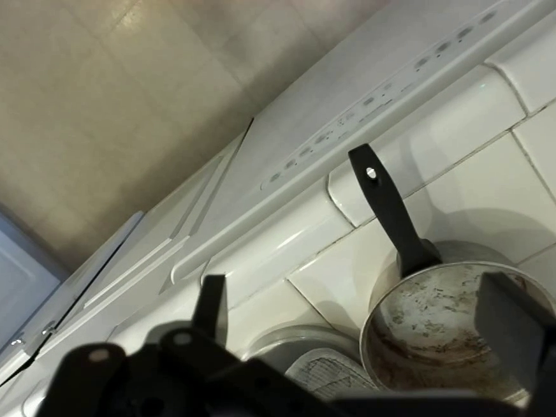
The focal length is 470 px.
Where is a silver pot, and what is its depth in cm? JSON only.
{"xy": [424, 348], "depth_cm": 45.3}
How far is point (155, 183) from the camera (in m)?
1.43
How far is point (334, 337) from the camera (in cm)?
44.0
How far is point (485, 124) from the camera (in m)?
0.35
